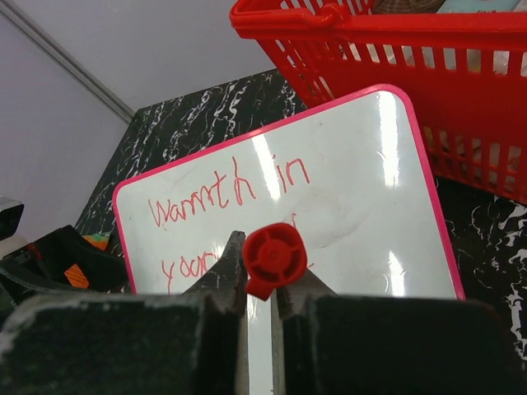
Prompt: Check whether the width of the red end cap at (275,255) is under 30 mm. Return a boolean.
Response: True

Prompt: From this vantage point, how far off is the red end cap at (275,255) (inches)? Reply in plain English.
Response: The estimated depth of the red end cap at (275,255) from the camera is 3.0 in.

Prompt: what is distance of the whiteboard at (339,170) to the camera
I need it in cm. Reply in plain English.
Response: The z-distance from the camera to the whiteboard at (339,170) is 27.9 cm.

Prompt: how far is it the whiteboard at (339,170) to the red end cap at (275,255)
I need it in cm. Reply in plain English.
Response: A straight line from the whiteboard at (339,170) to the red end cap at (275,255) would be 21.6 cm long.

